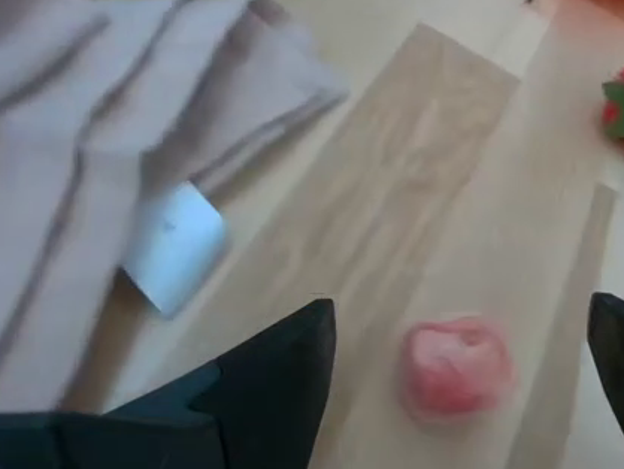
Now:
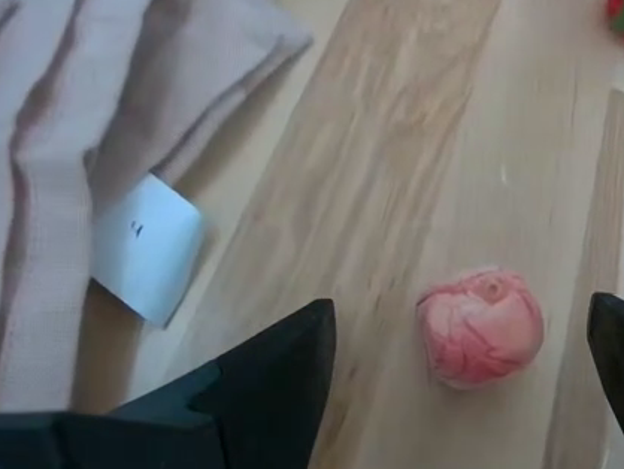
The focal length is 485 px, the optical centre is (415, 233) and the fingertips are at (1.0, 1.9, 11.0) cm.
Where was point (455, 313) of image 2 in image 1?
[438, 348]
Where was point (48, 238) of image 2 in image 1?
[92, 219]
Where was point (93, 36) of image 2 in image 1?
[169, 58]
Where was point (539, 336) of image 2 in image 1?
[507, 383]
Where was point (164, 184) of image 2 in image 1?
[199, 192]
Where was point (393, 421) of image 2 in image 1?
[365, 442]
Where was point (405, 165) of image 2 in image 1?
[410, 215]
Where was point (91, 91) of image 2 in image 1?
[159, 102]
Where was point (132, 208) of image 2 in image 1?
[166, 207]
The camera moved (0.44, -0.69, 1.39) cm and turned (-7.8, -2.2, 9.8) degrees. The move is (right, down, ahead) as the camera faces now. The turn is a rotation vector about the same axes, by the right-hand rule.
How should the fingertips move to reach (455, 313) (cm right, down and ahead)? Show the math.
In image 1: (438, 348)
Lens distortion: small
Corrected for the turn = (438, 348) rotated by (7.8, 2.2, -9.8) degrees = (469, 274)
Shift in y = 274 - 313 = -39 px
Pixels from centre = 274 - 233 = 41 px
Depth = (focal length * move down - pixels from centre * move ahead) / shift = (485 * (-0.69) - 41 * 1.39) / (-39) = (-334.65 - 56.99) / (-39) = -391.64 / (-39) = 10.0 cm
Right of the camera = (x - centre x) * depth / focal length = (455 - 415) * 10.0 / 485 = 0.8 cm
Down from the camera = (y - centre y) * depth / focal length = (313 - 233) * 10.0 / 485 = 1.6 cm
Offset = (right, down, depth) - fingertips = (0.8, 1.6, 10.0) - (1.0, 1.9, 11.0) = (-0.2, -0.3, -1.0) cm
Is that point where the fingertips would close? yes
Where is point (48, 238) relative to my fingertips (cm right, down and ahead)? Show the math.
In image 1: (92, 219)
Lens distortion: small
Corrected for the turn = (92, 219) rotated by (7.8, 2.2, -9.8) degrees = (113, 207)
Shift in x = 113 - 48 = 65 px
Pixels from centre = 113 - 415 = -302 px
Depth = (focal length * move right - pixels from centre * move ahead) / shift = (485 * 0.44 - (-302) * 1.39) / 65 = (213.4 - (-419.78)) / 65 = 633.18 / 65 = 9.7 cm
Right of the camera = (x - centre x) * depth / focal length = (48 - 415) * 9.7 / 485 = -7.3 cm
Down from the camera = (y - centre y) * depth / focal length = (238 - 233) * 9.7 / 485 = 0.1 cm
Offset = (right, down, depth) - fingertips = (-7.3, 0.1, 9.7) - (1.0, 1.9, 11.0) = (-8.3, -1.8, -1.3) cm
Is that point where the fingertips would close? no
